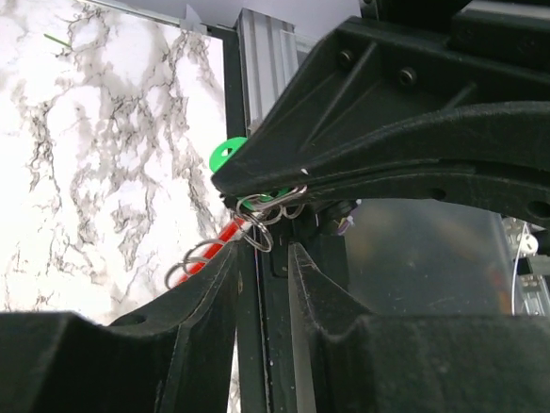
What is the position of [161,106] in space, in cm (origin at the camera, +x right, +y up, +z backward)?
(-14.0, 12.4, -45.5)

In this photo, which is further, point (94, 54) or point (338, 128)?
point (94, 54)

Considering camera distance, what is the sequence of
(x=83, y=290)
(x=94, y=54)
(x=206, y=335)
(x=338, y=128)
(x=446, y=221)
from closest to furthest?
(x=206, y=335)
(x=338, y=128)
(x=83, y=290)
(x=94, y=54)
(x=446, y=221)

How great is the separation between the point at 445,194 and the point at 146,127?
385 millimetres

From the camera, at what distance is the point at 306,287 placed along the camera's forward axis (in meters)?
0.10

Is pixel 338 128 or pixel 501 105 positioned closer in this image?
pixel 501 105

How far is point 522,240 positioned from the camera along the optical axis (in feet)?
2.21

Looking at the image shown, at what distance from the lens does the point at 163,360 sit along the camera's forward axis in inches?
2.12

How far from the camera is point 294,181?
131 mm

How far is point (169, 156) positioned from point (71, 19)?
20.2 cm

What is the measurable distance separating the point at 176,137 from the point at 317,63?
337 millimetres

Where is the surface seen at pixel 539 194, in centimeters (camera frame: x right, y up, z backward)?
(7.9, 0.4, -10.9)

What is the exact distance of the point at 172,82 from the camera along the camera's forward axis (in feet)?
1.55

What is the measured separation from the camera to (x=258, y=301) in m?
0.43

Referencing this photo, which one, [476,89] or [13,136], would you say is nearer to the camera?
[476,89]

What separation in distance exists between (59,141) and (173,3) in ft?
0.93

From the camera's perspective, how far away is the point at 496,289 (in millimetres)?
625

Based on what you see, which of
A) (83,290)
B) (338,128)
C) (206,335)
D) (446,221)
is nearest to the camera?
(206,335)

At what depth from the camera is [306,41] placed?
608 mm

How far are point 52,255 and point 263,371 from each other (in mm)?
249

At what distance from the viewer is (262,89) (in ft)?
1.76

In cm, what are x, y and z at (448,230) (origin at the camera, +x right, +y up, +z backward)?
(29.4, -4.1, -61.7)

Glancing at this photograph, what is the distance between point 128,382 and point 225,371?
67 millimetres
